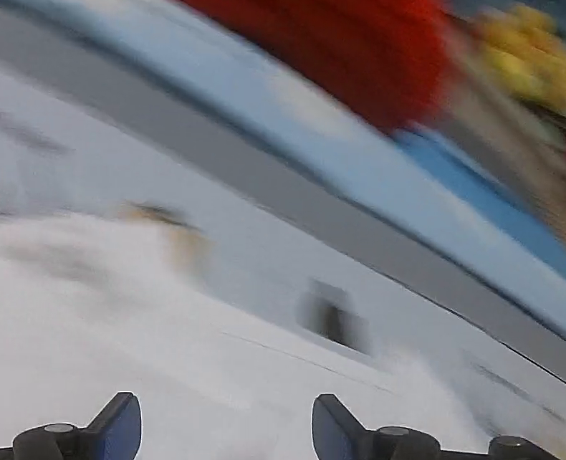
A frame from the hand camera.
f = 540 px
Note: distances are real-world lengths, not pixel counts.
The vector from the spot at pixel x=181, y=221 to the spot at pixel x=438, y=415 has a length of 29.4 centimeters.
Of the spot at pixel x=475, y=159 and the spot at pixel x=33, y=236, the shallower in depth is the spot at pixel x=33, y=236.
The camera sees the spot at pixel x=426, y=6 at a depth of 67.3 centimeters.
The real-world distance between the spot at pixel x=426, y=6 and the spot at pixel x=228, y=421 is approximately 60.6 centimeters.
